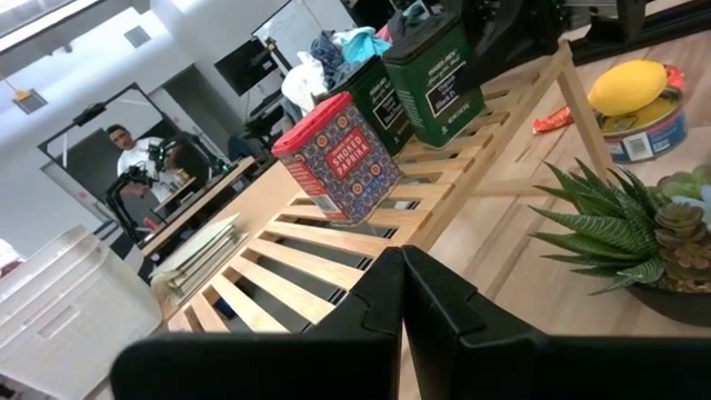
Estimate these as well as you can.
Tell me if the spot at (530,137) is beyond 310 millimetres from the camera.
Yes.
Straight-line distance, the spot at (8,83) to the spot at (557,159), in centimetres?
~521.7 centimetres.
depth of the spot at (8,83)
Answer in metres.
~3.715 metres.
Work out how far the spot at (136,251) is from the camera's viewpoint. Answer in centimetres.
~158.2 centimetres.
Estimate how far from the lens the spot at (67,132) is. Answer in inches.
~119.3 inches.
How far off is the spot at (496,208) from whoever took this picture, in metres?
~0.481 metres.
